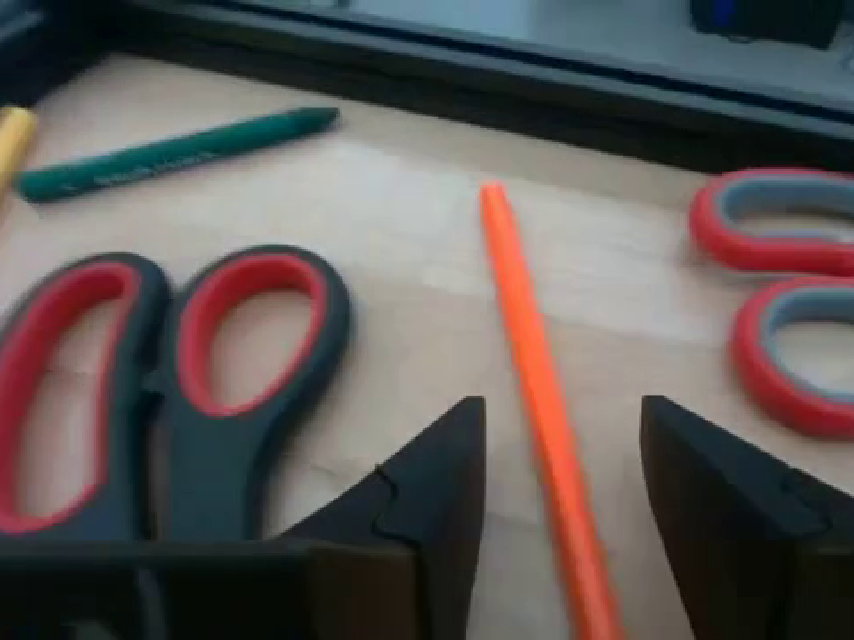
Input: in gripper frame, up/down to the green pencil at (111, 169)? A rough figure will do.
Output: 4 cm up
Input: how far is the green pencil off the gripper centerline, left or right? A rough figure will do.
Output: 12 cm to the left
Input: how far till the fingertips are even with the green pencil
A rough figure will do.
Output: ~7 cm
